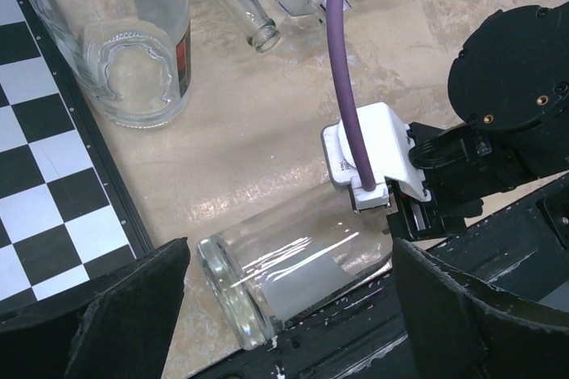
### How far does the black-and-white chessboard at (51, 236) sit to either side of the jaws?
192 millimeters to the left

### how far forward must the claw go to be level with the bottle at (119, 32)
126 millimeters

### Left or right of the gripper: the bottle at (119, 32)?
Left

### Forward gap along the gripper's axis between gripper tips and the black-and-white chessboard?
69 millimeters

